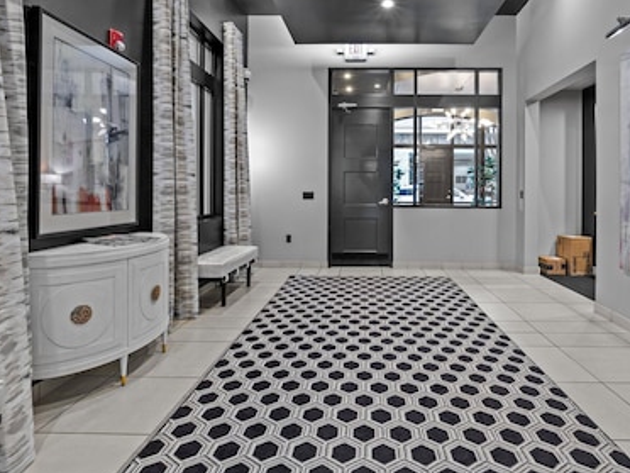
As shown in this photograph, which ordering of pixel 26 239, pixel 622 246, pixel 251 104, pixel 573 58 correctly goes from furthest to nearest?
pixel 251 104 → pixel 573 58 → pixel 622 246 → pixel 26 239

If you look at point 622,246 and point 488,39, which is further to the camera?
point 488,39

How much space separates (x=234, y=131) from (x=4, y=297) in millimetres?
4037

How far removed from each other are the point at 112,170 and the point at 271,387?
1.91m

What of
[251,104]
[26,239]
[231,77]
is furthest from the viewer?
[251,104]

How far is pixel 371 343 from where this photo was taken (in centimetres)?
366

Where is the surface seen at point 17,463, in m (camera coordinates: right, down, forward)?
(-1.20, 0.91, 2.14)

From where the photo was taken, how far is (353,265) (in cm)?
732

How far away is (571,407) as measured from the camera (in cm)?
251

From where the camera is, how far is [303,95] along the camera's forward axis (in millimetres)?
7102

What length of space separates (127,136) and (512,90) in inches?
218

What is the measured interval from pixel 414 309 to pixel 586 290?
7.55 ft

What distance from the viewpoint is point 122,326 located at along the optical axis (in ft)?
9.52

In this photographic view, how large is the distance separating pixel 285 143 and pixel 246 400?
16.5 ft

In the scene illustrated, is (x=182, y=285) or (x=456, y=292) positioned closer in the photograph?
(x=182, y=285)

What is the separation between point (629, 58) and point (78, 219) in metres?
4.28

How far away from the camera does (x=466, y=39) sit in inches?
247

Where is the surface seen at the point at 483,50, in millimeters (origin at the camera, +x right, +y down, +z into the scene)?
(2590, -2854, 6702)

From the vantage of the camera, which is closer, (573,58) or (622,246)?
(622,246)

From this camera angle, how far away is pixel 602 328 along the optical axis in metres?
3.93

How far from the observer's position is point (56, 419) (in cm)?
264

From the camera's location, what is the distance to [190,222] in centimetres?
425

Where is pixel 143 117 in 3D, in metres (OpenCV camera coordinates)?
(-1.39, -0.99, 3.92)
